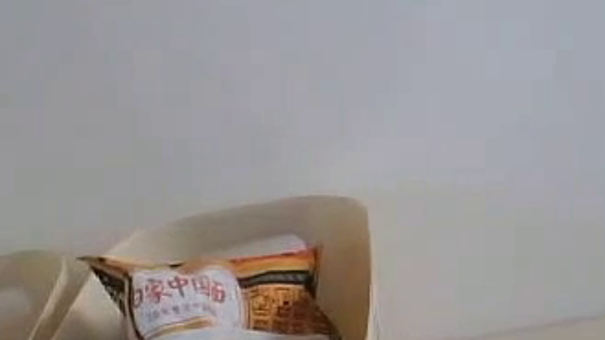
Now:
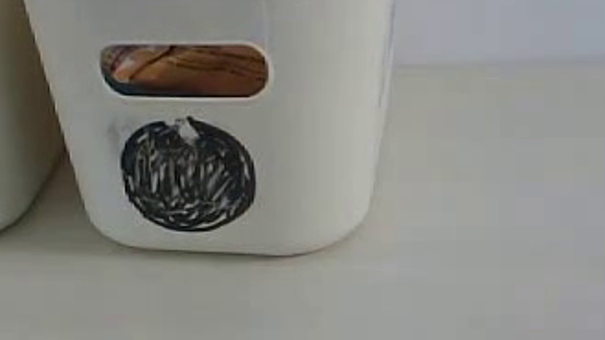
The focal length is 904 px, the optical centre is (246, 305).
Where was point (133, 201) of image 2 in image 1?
out of view
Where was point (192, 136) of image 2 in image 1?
out of view
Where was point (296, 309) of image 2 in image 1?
out of view
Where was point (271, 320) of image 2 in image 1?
out of view
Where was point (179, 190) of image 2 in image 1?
out of view
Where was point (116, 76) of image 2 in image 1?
out of view
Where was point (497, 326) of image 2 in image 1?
out of view
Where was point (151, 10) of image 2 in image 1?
out of view
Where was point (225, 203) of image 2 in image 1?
out of view
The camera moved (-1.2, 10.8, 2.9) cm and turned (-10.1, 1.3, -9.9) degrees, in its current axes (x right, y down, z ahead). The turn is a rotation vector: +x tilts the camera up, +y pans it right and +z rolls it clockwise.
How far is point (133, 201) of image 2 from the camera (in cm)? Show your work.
Same point in image 1: out of view, so can't triangulate
Depth by eye ≈ 46.2 cm
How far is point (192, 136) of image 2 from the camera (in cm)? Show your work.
Same point in image 1: out of view, so can't triangulate
Depth by eye ≈ 42.9 cm
